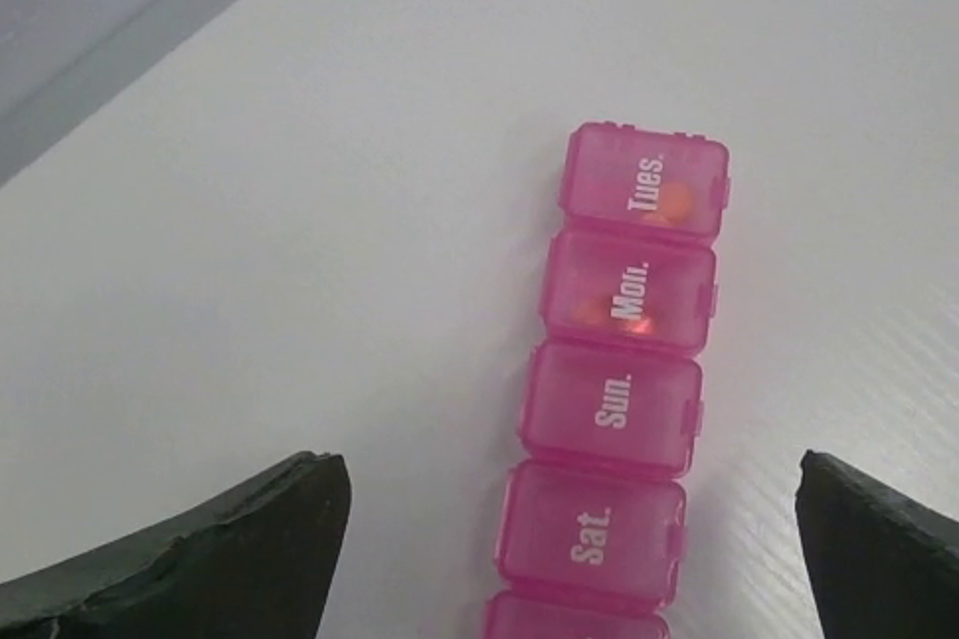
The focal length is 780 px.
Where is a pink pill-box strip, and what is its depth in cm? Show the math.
Position in the image: (590, 550)
Endpoints: (520, 420), (693, 450)
Apparent size = √((693 - 520)² + (450 - 420)²) = 176 px
True size ≈ 3.9 cm
Depth = focal length · true size / apparent size = 780 · 3.9 / 176 = 17.3 cm
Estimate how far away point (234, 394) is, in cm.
19.7
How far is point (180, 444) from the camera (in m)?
0.194
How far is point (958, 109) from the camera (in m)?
0.213
